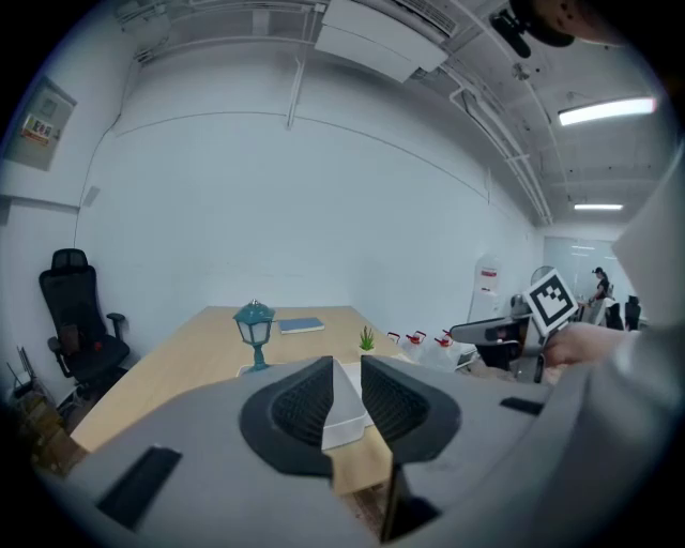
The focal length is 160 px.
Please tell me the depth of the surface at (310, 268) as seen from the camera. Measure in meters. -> Looks like 1.063 m.
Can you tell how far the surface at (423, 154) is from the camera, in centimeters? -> Around 128.1 cm.
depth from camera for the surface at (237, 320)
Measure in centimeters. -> Close to 26.0 cm.
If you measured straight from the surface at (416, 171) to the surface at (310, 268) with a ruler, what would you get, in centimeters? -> Estimated: 129.6 cm.
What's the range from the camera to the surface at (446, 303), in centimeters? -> The depth is 160.5 cm.
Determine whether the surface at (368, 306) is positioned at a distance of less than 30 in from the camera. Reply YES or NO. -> NO
